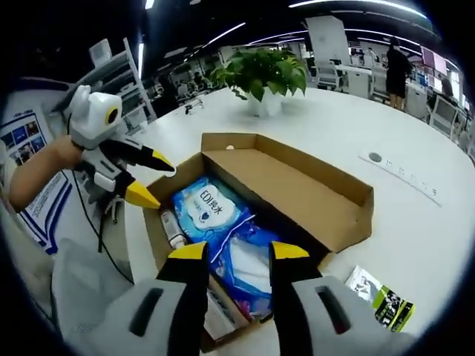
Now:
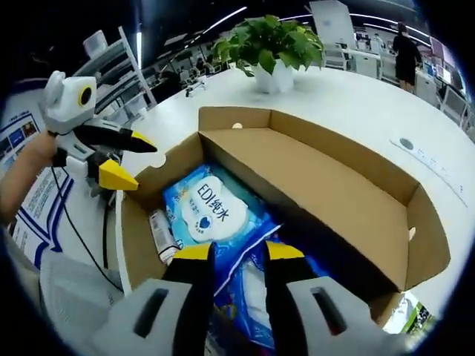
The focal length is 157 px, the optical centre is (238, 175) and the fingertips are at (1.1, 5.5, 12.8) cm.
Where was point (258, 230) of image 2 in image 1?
[240, 218]
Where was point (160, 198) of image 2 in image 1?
[170, 201]
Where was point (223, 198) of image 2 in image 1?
[218, 199]
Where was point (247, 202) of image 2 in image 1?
[235, 202]
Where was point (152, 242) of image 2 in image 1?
[163, 232]
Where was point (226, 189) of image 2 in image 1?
[221, 194]
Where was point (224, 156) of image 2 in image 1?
[220, 171]
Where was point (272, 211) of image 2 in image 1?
[250, 206]
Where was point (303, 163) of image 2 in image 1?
[274, 176]
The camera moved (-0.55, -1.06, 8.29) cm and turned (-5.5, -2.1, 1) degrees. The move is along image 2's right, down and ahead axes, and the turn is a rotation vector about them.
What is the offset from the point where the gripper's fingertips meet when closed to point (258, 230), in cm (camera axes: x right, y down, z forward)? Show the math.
In image 1: (240, 218)
Lens distortion: small
With the camera's turn undone = (240, 218) rotated by (5.5, 2.1, -1) degrees = (246, 202)
Shift in y = 202 - 230 = -28 px
Pixels from centre = 202 - 175 = 27 px
Depth = (focal length · move down - pixels from centre · move ahead) / shift = (157 · (-1.06) - 27 · 8.29) / (-28) = (-166.42 - 223.83) / (-28) = -390.25 / (-28) = 13.9 cm
Right of the camera ≈ 1.9 cm
Down from the camera ≈ 5.2 cm
Offset = (right, down, depth) - fingertips = (1.9, 5.2, 13.9) - (1.1, 5.5, 12.8) = (0.8, -0.3, 1.1) cm
Between the fingers? maybe
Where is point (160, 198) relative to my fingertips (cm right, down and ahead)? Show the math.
In image 1: (170, 201)
Lens distortion: small
With the camera's turn undone = (170, 201) rotated by (5.5, 2.1, -1) degrees = (178, 187)
Shift in x = 178 - 160 = 18 px
Pixels from centre = 178 - 238 = -60 px
Depth = (focal length · move right - pixels from centre · move ahead) / shift = (157 · (-0.55) - (-60) · 8.29) / 18 = (-86.35 - (-497.4)) / 18 = 411.05 / 18 = 22.8 cm
Right of the camera ≈ -12.4 cm
Down from the camera ≈ 3.7 cm
Offset = (right, down, depth) - fingertips = (-12.4, 3.7, 22.8) - (1.1, 5.5, 12.8) = (-13.5, -1.8, 10.0) cm
Between the fingers? no
